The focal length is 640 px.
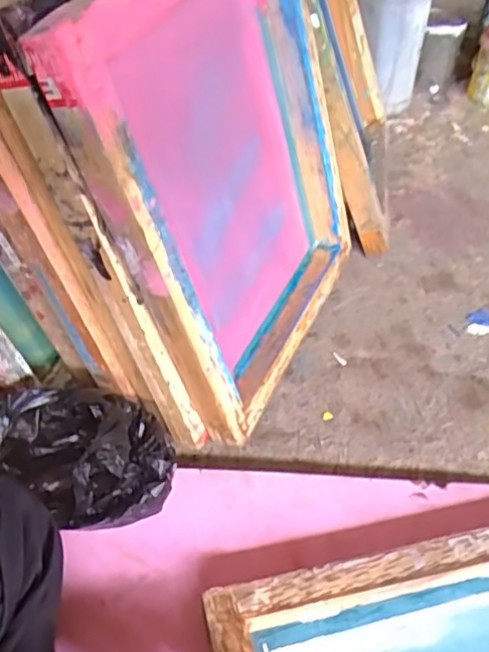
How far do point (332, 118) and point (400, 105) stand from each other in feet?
1.571

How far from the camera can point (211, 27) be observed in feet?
2.015

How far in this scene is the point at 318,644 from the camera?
57.7 centimetres

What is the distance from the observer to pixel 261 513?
664 millimetres

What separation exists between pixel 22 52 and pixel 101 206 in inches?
4.95

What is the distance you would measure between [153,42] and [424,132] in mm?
809

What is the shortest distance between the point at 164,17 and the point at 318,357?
17.75 inches

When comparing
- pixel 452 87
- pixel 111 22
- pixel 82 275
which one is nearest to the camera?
pixel 111 22

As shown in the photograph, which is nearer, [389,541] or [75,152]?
[75,152]

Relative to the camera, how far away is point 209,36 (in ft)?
2.015

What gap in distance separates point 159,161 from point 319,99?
0.287m

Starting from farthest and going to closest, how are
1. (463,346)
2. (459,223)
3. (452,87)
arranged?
(452,87) > (459,223) > (463,346)

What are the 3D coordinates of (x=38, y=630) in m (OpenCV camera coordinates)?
(-0.161, 0.239, 0.484)

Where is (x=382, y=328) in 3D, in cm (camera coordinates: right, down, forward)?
(18.8, 0.4, 87.2)

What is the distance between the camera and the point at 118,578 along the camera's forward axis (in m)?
0.612

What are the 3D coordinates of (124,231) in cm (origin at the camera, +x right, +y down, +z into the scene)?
(-10.2, -7.9, 54.3)

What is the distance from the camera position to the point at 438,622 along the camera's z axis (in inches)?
23.19

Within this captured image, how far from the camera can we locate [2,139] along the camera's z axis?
0.551 metres

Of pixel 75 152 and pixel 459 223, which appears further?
pixel 459 223

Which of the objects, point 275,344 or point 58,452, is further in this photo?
point 275,344

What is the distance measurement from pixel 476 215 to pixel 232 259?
0.521 metres

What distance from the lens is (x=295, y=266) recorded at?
856 mm

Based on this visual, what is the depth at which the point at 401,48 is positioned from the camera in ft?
3.741
